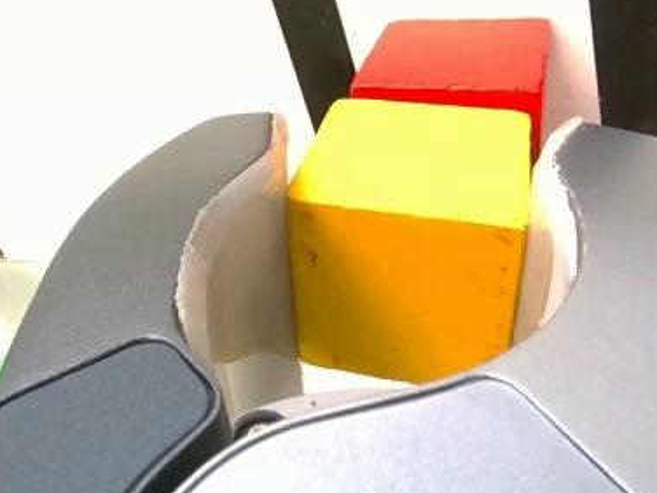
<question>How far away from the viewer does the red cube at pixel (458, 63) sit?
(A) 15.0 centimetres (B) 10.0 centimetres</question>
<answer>(A)</answer>
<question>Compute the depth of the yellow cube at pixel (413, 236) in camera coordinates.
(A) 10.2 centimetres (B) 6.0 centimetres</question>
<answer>(A)</answer>
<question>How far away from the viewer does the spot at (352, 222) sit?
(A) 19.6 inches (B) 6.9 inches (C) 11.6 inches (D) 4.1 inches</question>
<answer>(D)</answer>
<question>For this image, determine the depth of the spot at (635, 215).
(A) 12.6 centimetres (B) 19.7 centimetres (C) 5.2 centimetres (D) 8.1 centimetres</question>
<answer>(D)</answer>
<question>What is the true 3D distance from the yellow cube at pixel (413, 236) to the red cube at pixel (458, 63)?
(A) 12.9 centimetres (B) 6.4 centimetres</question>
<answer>(B)</answer>
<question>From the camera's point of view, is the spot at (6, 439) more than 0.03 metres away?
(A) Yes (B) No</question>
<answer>(A)</answer>
